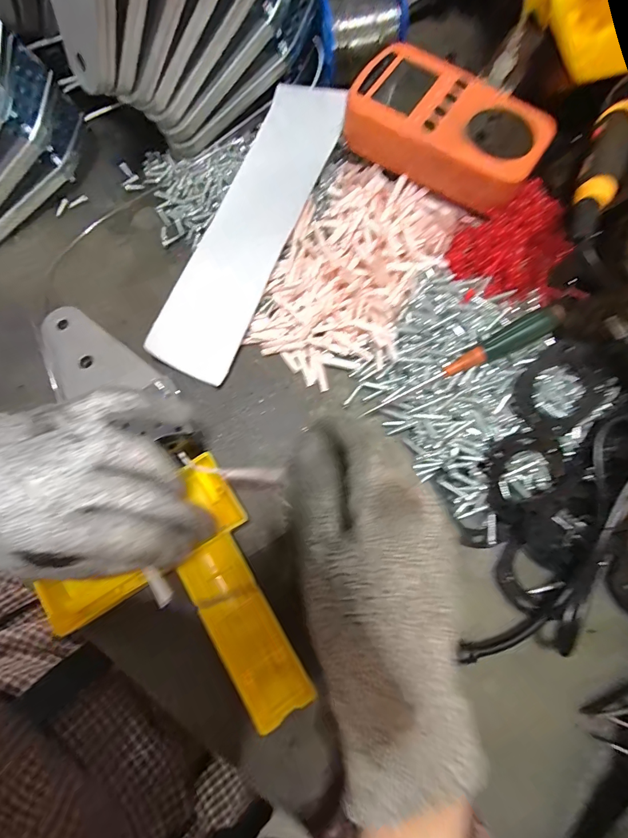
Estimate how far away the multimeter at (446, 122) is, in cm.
27.0
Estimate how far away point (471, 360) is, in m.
0.251
